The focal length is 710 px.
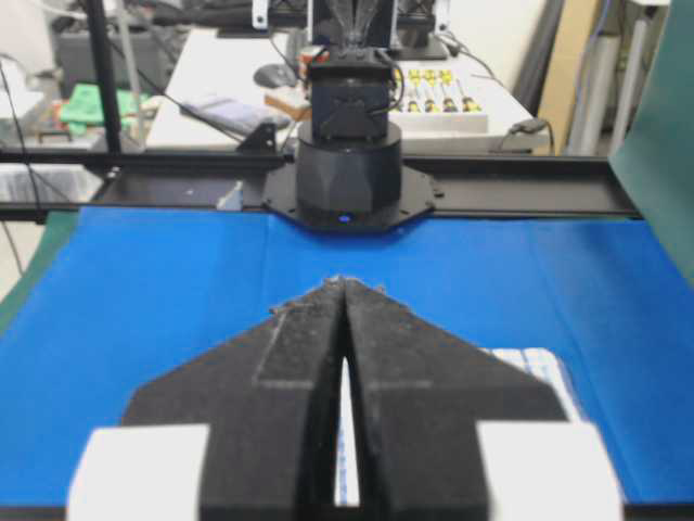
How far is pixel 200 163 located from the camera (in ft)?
3.128

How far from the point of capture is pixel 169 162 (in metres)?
0.956

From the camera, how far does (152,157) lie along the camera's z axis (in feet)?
3.135

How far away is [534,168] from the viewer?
3.105ft
